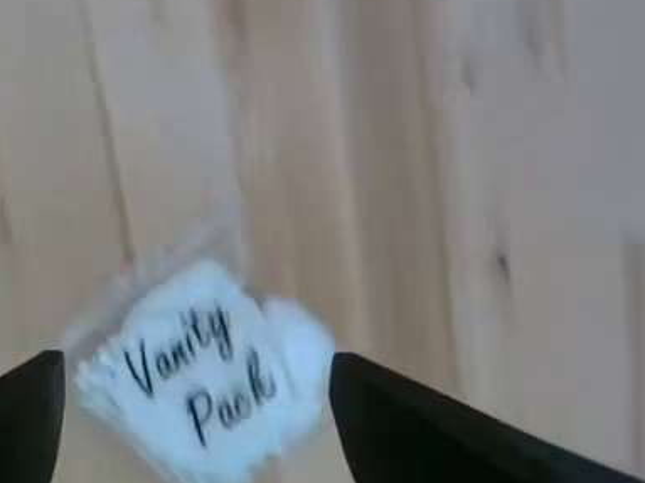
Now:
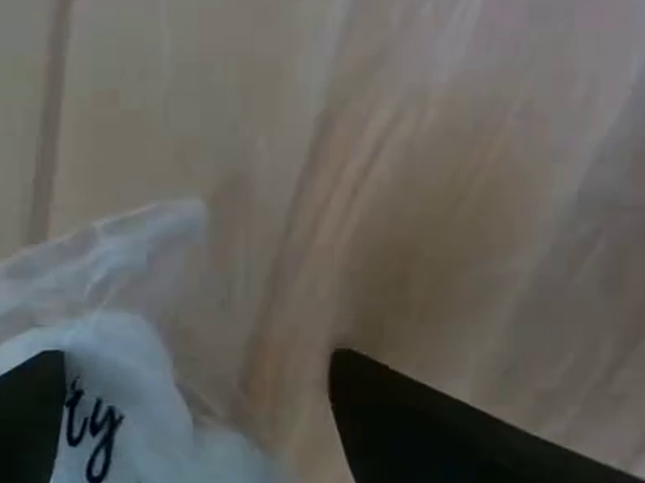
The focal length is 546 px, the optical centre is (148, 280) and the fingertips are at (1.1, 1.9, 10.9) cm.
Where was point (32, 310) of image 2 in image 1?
[145, 281]
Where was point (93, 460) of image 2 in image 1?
[221, 349]
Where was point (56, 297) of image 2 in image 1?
[155, 270]
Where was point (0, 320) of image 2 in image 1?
[129, 295]
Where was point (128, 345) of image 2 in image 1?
[207, 282]
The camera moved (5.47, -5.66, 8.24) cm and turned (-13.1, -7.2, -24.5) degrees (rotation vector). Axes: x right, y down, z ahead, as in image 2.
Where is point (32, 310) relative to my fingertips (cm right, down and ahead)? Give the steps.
Match in image 1: (145, 281)
Lens distortion: small
Corrected for the turn = (145, 281) rotated by (13.1, 7.2, 24.5) degrees = (240, 171)
Shift in x = 240 - 32 = 208 px
Pixels from centre = 240 - 148 = 92 px
Depth = (focal length × move right - pixels from centre × move ahead) / shift = (546 × 5.47 - 92 × 8.24) / 208 = (2986.62 - 758.08) / 208 = 2228.54 / 208 = 10.7 cm
Right of the camera = (x - centre x) × depth / focal length = (32 - 148) × 10.7 / 546 = -2.3 cm
Down from the camera = (y - centre y) × depth / focal length = (310 - 280) × 10.7 / 546 = 0.6 cm
From the fingertips = (right, down, depth) - fingertips = (-2.3, 0.6, 10.7) - (1.1, 1.9, 10.9) = (-3.4, -1.3, -0.2) cm
Is that point where the fingertips would close? maybe
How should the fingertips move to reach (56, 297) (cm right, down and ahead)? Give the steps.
Match in image 1: (155, 270)
Lens distortion: small
Corrected for the turn = (155, 270) rotated by (13.1, 7.2, 24.5) degrees = (254, 164)
Shift in x = 254 - 56 = 198 px
Pixels from centre = 254 - 148 = 106 px
Depth = (focal length × move right - pixels from centre × move ahead) / shift = (546 × 5.47 - 106 × 8.24) / 198 = (2986.62 - 873.44) / 198 = 2113.18 / 198 = 10.7 cm
Right of the camera = (x - centre x) × depth / focal length = (56 - 148) × 10.7 / 546 = -1.8 cm
Down from the camera = (y - centre y) × depth / focal length = (297 - 280) × 10.7 / 546 = 0.3 cm
From the fingertips = (right, down, depth) - fingertips = (-1.8, 0.3, 10.7) - (1.1, 1.9, 10.9) = (-2.9, -1.6, -0.2) cm
Is that point where the fingertips would close? maybe
